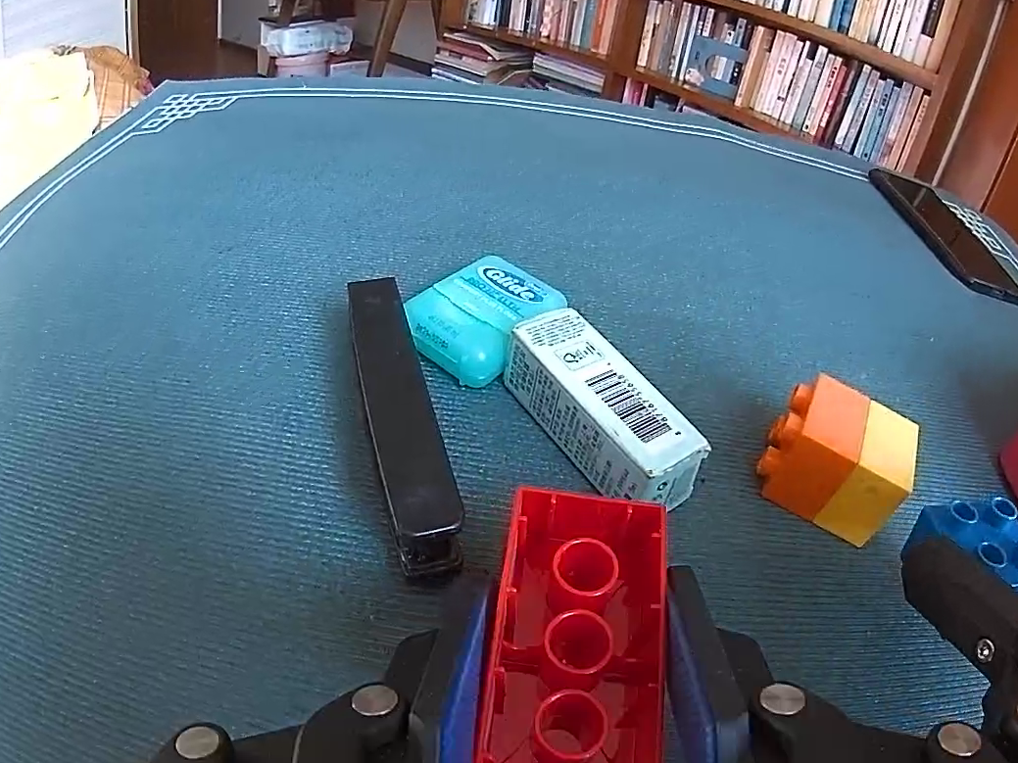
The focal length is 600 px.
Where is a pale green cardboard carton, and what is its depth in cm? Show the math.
Position in the image: (605, 409)
Edges: (513, 328), (688, 499)
Apparent size = √((688 − 513)² + (499 − 328)²) = 245 px
Real size ≈ 7.0 cm
Depth = focal length × real size / apparent size = 600 × 7.0 / 245 = 17.1 cm
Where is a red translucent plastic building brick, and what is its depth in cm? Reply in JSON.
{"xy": [575, 659], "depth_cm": 10.6}
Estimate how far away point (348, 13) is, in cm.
224.0
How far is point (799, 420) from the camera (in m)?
0.166
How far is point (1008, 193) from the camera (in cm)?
96.5
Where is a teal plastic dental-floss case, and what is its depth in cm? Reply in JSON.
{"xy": [477, 319], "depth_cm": 18.5}
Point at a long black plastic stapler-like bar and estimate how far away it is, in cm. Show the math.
Position in the image: (403, 423)
Edges: (370, 440), (437, 422)
Apparent size = √((437 − 370)² + (440 − 422)²) = 69 px
Real size ≈ 1.7 cm
Depth = focal length × real size / apparent size = 600 × 1.7 / 69 = 14.8 cm
